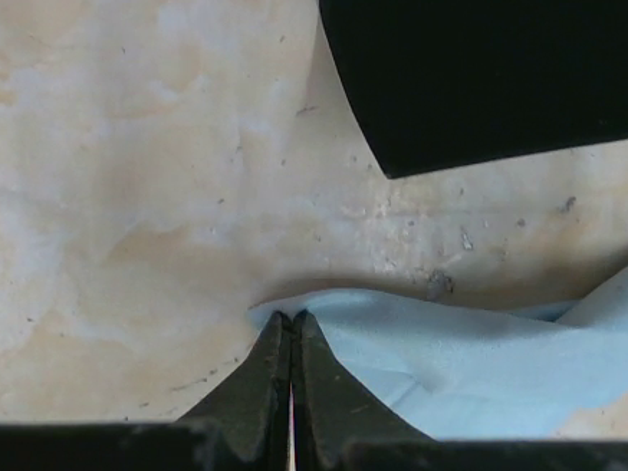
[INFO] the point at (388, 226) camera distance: 15.2 cm
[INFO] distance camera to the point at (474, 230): 15.8 cm
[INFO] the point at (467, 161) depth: 11.4 cm
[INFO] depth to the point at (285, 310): 14.9 cm
